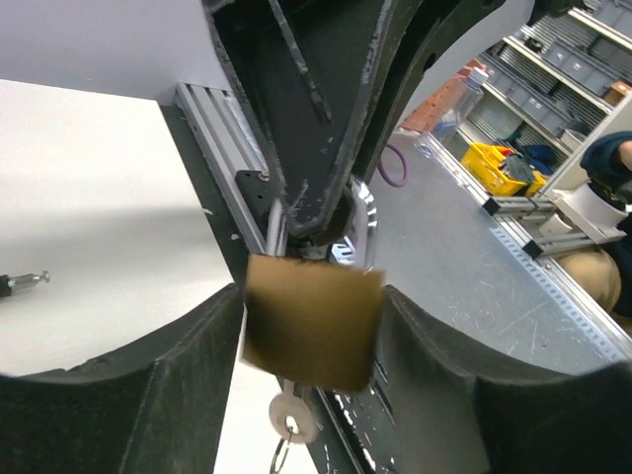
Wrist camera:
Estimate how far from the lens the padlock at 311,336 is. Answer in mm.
Approximately 127 mm
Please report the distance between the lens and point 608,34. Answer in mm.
Approximately 2942 mm
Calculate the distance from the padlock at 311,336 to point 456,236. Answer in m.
Approximately 0.539 m
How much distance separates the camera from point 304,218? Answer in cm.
Approximately 12.0 cm
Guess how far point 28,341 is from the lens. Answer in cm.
Approximately 25.8 cm
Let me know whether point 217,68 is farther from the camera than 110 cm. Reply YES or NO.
NO
